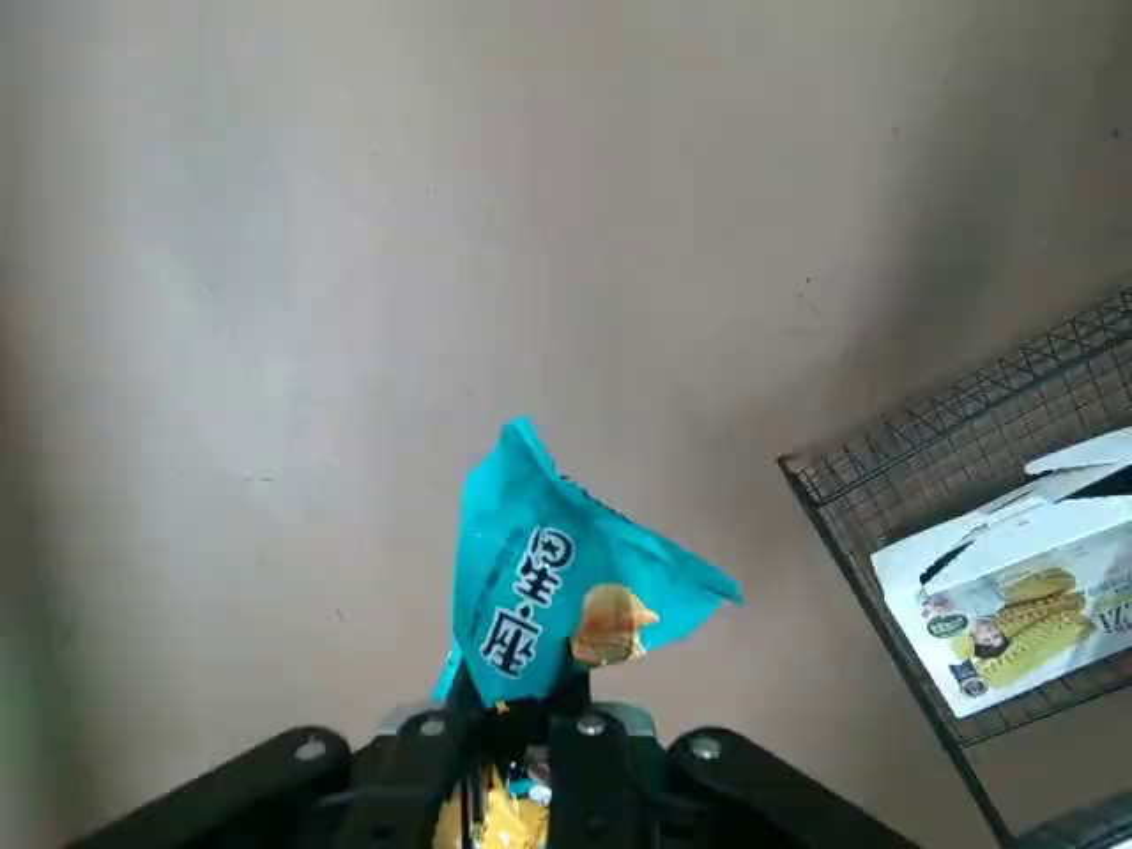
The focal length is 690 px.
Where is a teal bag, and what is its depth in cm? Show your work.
Location: (559, 575)
Edges: (480, 696), (621, 514)
Apparent size = √((621 − 480)² + (696 − 514)²) = 230 px
Real size ≈ 4.1 cm
Distance = focal length × real size ÷ apparent size = 690 × 4.1 ÷ 230 = 12.3 cm
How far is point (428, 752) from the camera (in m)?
0.10
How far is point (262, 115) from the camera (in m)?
0.37
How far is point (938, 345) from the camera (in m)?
0.37
